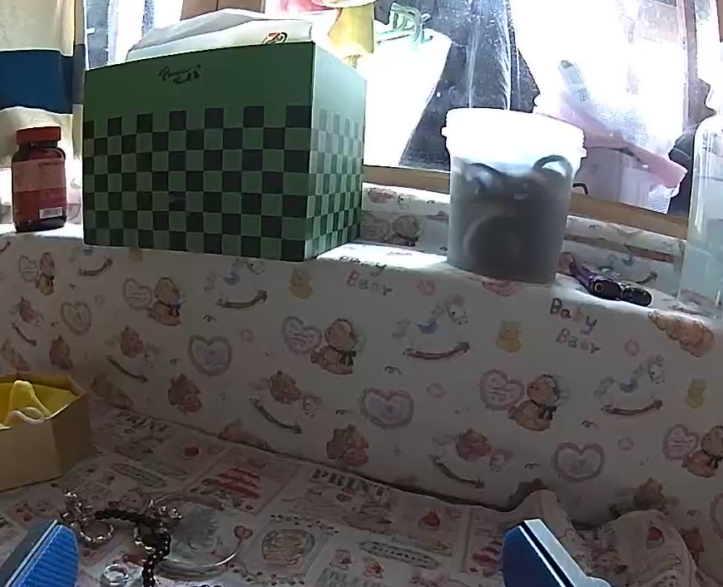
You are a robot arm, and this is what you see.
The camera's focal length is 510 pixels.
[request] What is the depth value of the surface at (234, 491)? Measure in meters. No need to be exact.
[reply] 0.29 m
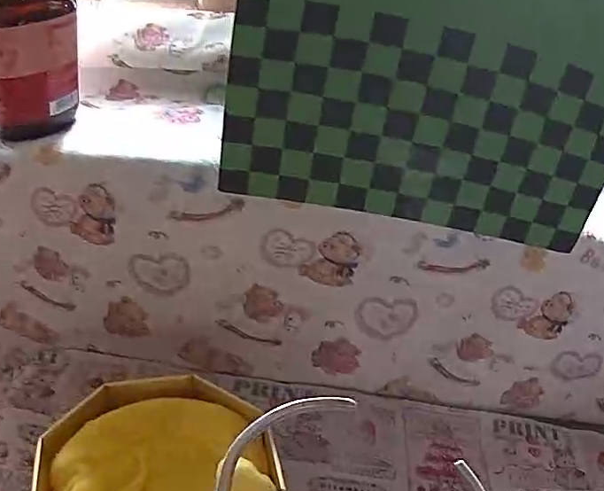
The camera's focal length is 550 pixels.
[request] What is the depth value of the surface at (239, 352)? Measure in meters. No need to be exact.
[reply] 0.33 m
